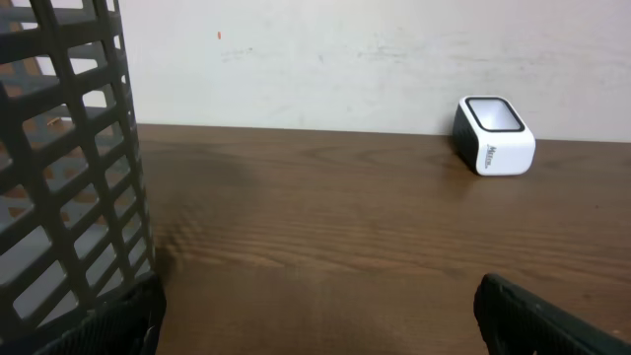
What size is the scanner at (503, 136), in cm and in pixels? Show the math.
True span ≈ 11.9 cm
Opposite edges: (452, 136), (533, 136)
Apparent span = 533 − 452 = 81 px
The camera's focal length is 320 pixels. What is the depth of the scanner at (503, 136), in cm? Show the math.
Distance from the camera = focal length × true span ÷ apparent span = 320 × 11.9 ÷ 81 = 47.0 cm
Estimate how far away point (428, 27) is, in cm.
51.8
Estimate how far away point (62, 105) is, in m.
0.151
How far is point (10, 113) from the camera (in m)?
0.127
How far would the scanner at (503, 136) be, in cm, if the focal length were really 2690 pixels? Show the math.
Distance from the camera = focal length × true span ÷ apparent span = 2690 × 11.9 ÷ 81 = 395.2 cm
